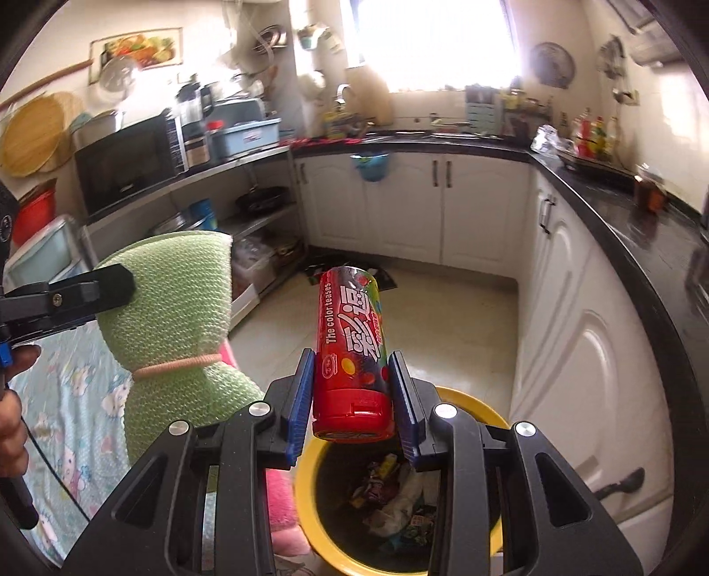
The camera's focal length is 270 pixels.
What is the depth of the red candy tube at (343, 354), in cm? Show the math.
True span ≈ 3.0 cm
Edge pixels: (317, 354), (386, 354)
Span in the image = 386 − 317 = 69 px
Distance = focal length × true span ÷ span in the image = 270 × 3.0 ÷ 69 = 11.7 cm
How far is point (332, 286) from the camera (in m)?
0.139
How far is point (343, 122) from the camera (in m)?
1.553
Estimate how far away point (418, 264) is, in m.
1.470
